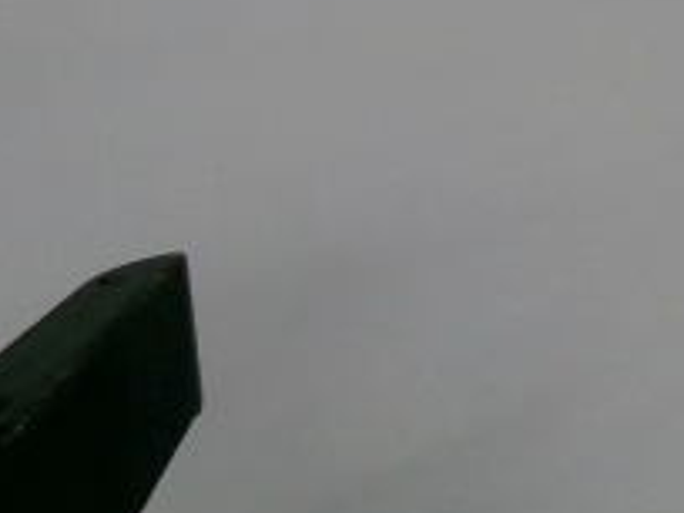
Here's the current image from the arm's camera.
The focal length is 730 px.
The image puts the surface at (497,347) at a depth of 18.2 cm.
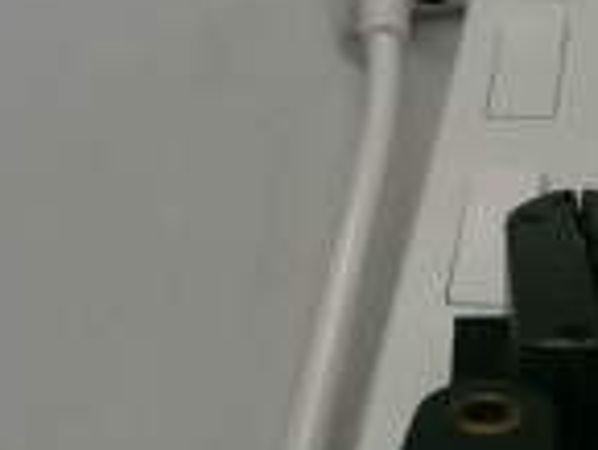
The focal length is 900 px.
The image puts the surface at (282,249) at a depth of 19.4 cm.
